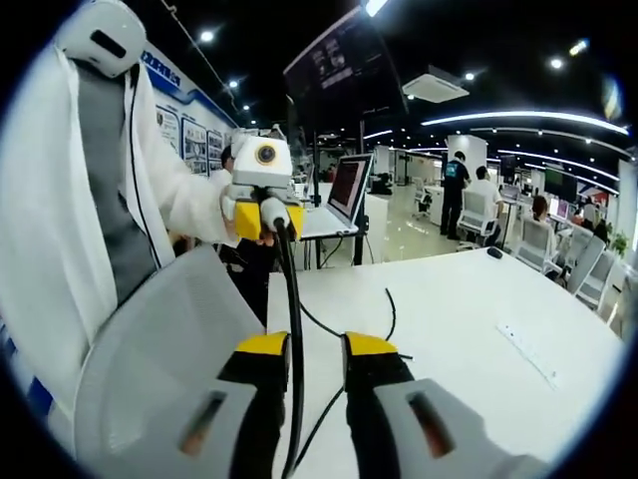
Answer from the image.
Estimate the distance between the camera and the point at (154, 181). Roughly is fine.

0.3 m

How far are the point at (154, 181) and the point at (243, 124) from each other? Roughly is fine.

5.4 m

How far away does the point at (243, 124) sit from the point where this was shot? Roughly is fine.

4.5 m

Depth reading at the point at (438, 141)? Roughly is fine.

5.1 m

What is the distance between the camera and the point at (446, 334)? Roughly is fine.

0.4 m

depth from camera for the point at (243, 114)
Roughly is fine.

4.3 m

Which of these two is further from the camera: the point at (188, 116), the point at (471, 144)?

The point at (471, 144)

